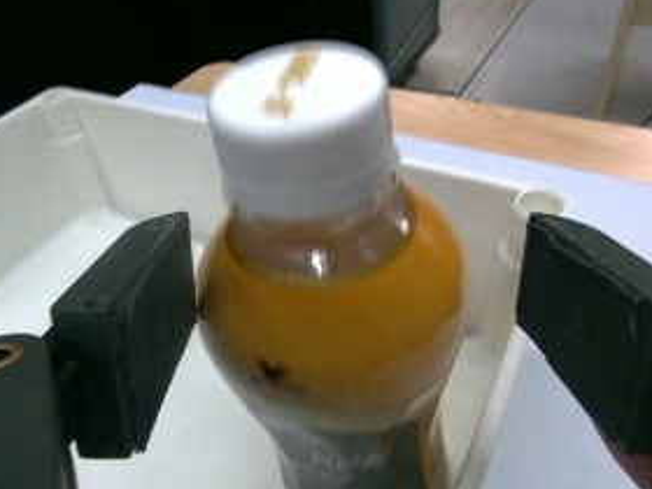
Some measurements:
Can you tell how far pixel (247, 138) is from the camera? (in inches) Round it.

Roughly 3 inches

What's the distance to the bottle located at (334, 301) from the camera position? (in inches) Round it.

Roughly 3 inches

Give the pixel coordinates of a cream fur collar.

Not in this picture

